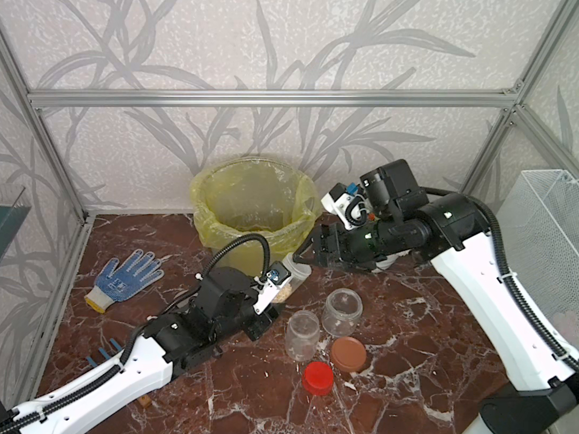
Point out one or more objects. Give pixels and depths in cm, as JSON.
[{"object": "red jar lid", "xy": [318, 377], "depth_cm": 88.6}, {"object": "red-lidded oatmeal jar", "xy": [301, 332], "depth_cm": 84.3}, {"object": "brown-lidded oatmeal jar", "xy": [340, 314], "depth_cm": 88.8}, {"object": "brown jar lid", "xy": [347, 355], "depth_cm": 92.1}, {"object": "blue dotted white work glove", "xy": [115, 284], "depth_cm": 105.9}]
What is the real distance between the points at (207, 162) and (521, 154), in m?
0.82
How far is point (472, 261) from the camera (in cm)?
46.3
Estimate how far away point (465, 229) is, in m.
0.48
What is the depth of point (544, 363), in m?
0.42
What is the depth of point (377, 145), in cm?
109.3
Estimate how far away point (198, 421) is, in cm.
84.2
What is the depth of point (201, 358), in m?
0.56
